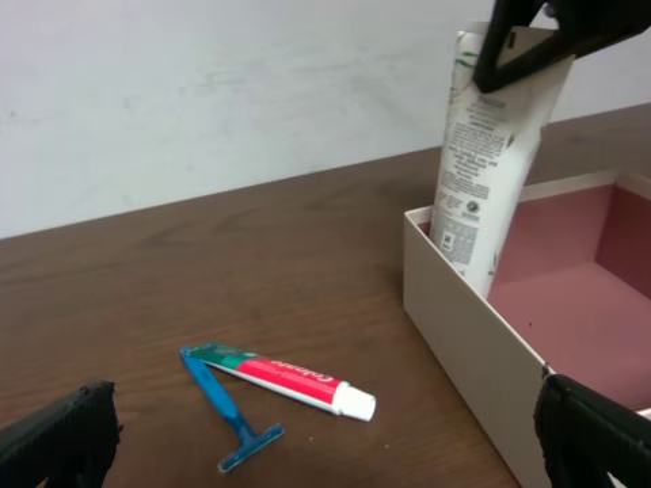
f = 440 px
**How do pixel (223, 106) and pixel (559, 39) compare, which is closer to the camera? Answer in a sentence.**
That would be pixel (559, 39).

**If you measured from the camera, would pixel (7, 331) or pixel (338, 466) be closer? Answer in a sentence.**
Pixel (338, 466) is closer.

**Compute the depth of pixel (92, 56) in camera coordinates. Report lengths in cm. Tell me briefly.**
Around 48.2 centimetres.

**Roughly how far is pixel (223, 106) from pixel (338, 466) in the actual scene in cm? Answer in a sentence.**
It's about 44.5 centimetres.

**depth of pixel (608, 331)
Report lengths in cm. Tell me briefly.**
Depth: 32.8 centimetres.

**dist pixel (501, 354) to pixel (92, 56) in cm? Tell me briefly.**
Around 50.7 centimetres, point to point.

